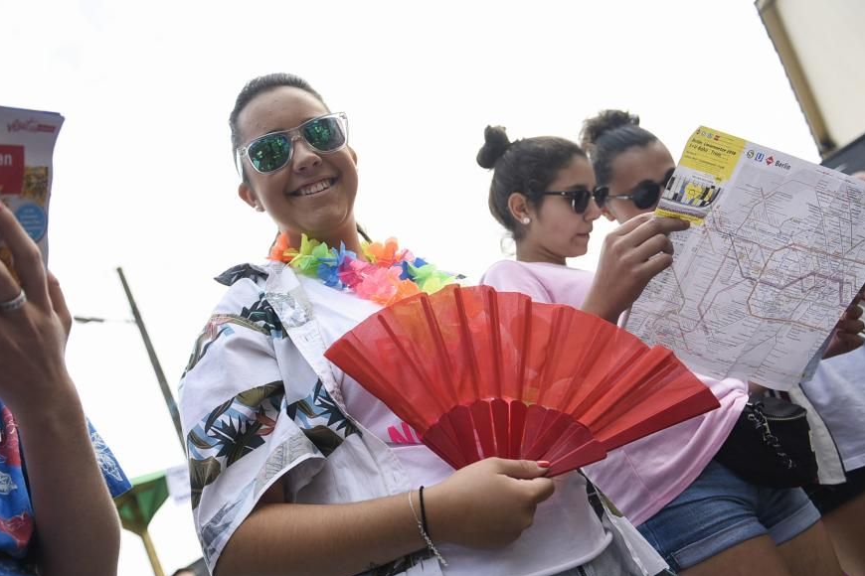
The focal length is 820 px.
What's the camera's distance to the silver bracelet @ x=422, y=529? Tell me briefly.
Estimated at 74.8 centimeters.
Using depth, how far is the red folding fan @ x=517, y=378 from the dark sunglasses @ x=283, y=141? Tell me briefly.
Somewhere around 44.2 centimeters.
Need depth of the dark sunglasses @ x=283, y=141 from the camera. Answer in a sentence.
It's 102.5 centimeters away.
